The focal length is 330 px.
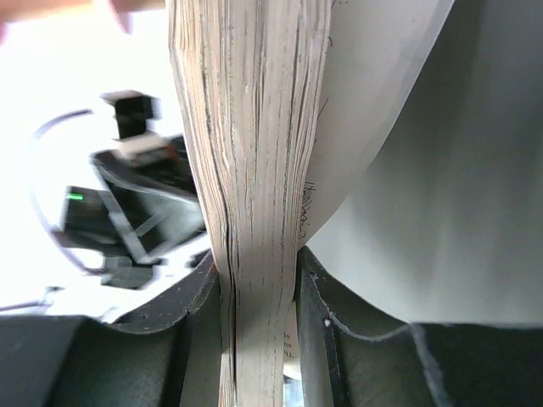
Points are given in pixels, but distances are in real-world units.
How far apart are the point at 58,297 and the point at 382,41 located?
22.22 inches

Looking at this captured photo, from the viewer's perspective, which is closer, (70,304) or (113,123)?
(113,123)

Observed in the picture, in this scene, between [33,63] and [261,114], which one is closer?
[261,114]

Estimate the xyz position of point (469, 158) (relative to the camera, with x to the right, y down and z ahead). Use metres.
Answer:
(0.078, -0.019, 0.129)

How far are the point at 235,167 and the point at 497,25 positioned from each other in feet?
0.320

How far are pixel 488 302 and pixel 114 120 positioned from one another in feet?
1.028

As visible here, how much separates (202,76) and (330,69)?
0.174 feet

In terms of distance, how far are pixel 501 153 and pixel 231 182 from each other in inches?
3.71

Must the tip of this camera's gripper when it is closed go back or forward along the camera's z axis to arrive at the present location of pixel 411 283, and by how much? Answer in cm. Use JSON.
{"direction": "forward", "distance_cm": 4.0}

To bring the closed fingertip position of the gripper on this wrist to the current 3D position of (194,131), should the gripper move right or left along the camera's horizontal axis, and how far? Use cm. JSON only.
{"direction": "left", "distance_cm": 1.9}

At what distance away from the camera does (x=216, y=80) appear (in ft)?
0.296

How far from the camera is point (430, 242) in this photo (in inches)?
6.48

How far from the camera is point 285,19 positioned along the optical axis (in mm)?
84

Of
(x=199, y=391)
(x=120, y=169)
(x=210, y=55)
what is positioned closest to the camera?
(x=199, y=391)

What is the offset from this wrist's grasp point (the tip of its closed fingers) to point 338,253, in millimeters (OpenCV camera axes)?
(66, 24, 161)

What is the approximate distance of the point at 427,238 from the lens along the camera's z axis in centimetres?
16.7

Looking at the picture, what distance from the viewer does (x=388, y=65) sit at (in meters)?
0.118

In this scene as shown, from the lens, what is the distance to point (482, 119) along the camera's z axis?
0.120 metres

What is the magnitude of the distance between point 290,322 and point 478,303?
81mm

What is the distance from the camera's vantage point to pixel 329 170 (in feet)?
0.441

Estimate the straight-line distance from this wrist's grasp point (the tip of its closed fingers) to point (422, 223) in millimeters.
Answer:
84

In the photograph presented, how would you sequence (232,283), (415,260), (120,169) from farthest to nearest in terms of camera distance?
(120,169) > (415,260) > (232,283)

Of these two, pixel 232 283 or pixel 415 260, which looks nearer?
pixel 232 283

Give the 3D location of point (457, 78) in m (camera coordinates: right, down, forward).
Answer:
(0.073, -0.050, 0.128)

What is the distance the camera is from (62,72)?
2.058ft

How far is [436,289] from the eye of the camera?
0.166m

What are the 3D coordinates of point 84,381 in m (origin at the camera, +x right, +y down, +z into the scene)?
(-0.017, 0.016, 0.031)
